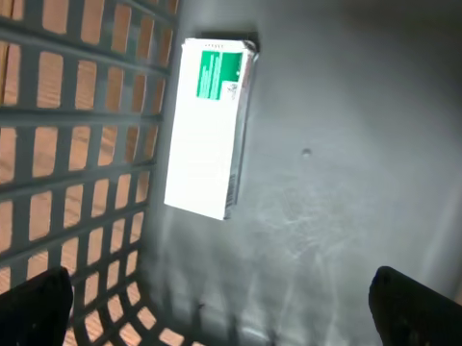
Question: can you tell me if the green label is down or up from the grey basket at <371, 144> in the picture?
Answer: up

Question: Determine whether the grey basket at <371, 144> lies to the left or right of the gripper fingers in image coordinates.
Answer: right

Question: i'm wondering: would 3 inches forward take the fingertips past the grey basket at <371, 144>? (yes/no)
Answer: no

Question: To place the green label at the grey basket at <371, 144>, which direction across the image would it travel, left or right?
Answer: right

